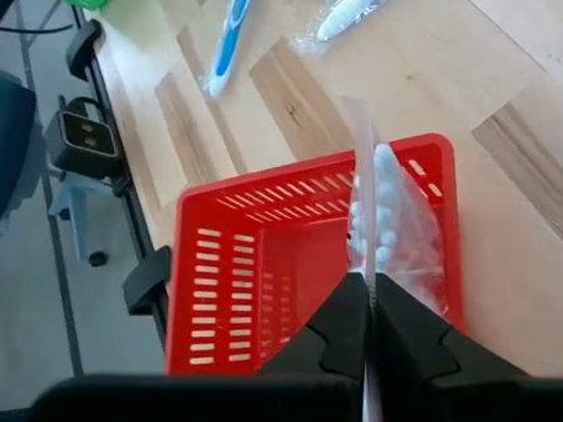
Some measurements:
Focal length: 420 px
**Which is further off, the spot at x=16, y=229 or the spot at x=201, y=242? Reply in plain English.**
Between the spot at x=201, y=242 and the spot at x=16, y=229, the one that lies farther from the camera is the spot at x=16, y=229.

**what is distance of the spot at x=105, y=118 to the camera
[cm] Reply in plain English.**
The spot at x=105, y=118 is at a depth of 42.8 cm.

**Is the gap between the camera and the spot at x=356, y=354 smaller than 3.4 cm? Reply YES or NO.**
NO

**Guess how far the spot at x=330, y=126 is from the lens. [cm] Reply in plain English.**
Looking through the camera, the spot at x=330, y=126 is about 25.8 cm away.

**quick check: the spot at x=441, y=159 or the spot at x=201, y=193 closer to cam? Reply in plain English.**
Of the spot at x=441, y=159 and the spot at x=201, y=193, the lower depth value goes to the spot at x=441, y=159.

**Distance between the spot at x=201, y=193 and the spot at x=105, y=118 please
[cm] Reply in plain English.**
The segment joining the spot at x=201, y=193 and the spot at x=105, y=118 has a length of 24.7 cm.

